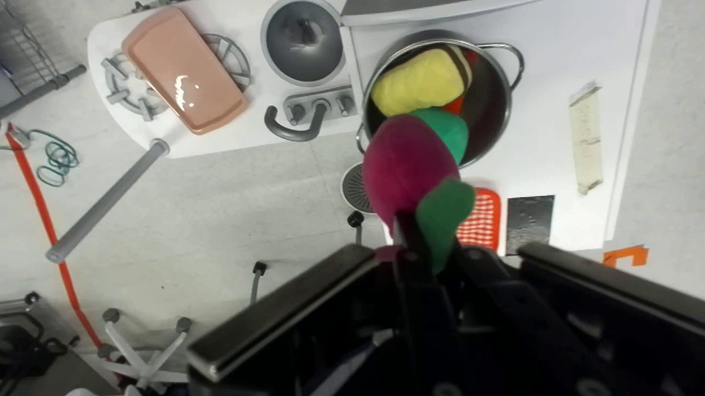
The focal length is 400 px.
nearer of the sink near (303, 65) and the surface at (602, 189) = The surface at (602, 189).
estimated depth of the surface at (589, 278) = 10.9 cm.
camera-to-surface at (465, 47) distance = 31.9 cm.
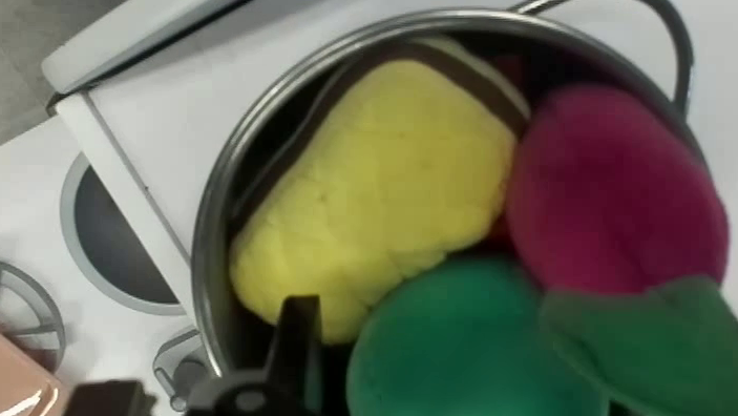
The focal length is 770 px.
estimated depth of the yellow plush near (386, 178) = 17.3 cm.
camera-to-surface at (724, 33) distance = 21.2 cm.
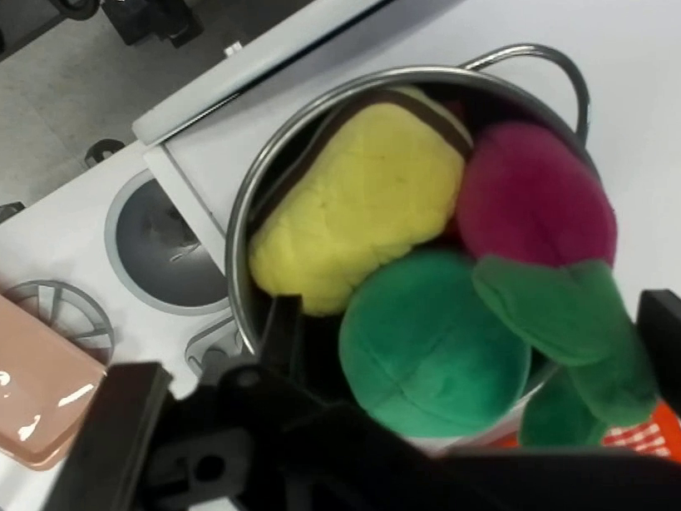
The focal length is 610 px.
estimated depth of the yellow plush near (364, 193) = 17.1 cm.
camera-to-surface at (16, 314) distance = 61.8 cm.
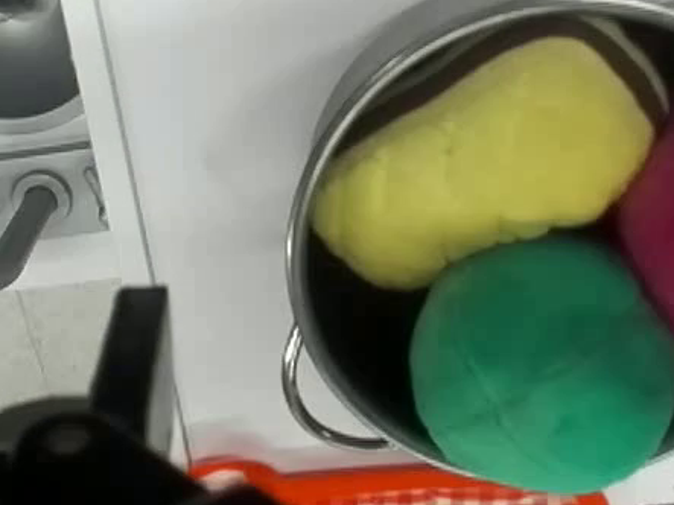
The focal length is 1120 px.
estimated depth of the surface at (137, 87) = 29.5 cm.
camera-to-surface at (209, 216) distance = 30.9 cm.
